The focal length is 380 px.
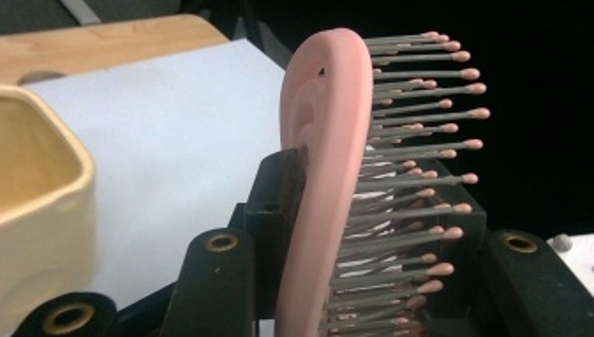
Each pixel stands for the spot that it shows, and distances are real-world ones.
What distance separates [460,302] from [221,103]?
0.379m

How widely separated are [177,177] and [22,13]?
1376 mm

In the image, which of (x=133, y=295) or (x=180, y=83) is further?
(x=180, y=83)

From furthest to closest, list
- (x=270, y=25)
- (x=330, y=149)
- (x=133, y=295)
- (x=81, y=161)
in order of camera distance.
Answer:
(x=270, y=25) → (x=133, y=295) → (x=81, y=161) → (x=330, y=149)

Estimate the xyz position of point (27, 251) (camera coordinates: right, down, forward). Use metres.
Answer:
(-0.125, 0.038, 0.181)

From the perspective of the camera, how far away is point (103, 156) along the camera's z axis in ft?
1.079

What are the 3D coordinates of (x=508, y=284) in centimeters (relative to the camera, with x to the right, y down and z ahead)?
(3.4, 1.9, 6.0)

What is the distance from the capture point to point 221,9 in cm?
144.6

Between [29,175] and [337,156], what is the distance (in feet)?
0.818

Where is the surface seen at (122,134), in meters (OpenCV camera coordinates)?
(-0.157, -0.030, 0.351)

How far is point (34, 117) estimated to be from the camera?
0.209 m

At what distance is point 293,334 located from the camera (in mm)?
67

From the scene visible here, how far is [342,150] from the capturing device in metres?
0.063

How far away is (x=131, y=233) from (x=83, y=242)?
3.19 inches

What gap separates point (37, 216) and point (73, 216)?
0.019 meters

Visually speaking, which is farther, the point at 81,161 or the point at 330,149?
the point at 81,161

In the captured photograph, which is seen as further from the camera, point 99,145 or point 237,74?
point 237,74

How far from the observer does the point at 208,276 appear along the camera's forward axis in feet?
0.210

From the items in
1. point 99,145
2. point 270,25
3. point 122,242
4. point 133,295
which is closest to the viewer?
point 133,295

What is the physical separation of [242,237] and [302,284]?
0.016 m

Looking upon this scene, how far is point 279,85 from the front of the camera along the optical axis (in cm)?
48.3

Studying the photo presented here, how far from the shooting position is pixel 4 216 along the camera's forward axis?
0.527 feet

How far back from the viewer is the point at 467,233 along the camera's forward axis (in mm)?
76
